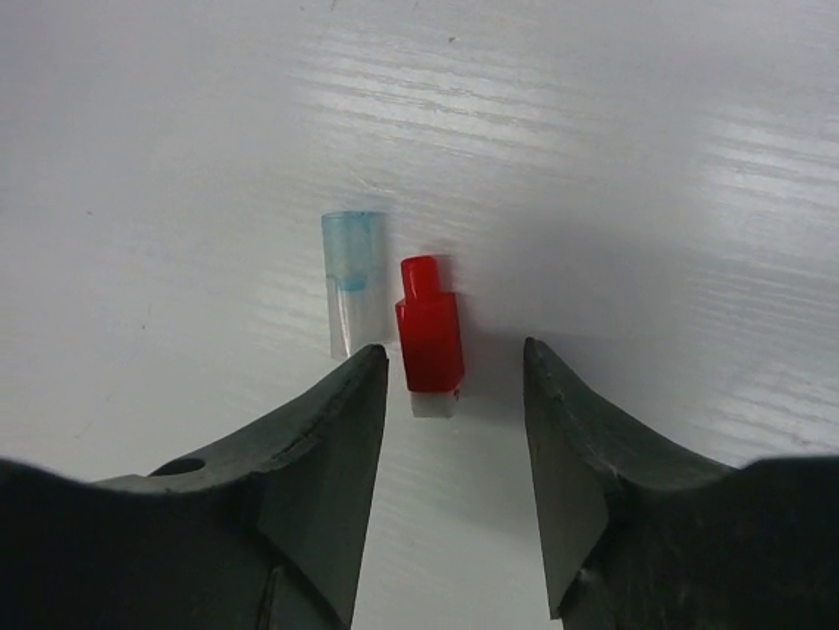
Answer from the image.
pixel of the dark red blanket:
Not in this picture.
depth of the stubby red cap (inches):
6
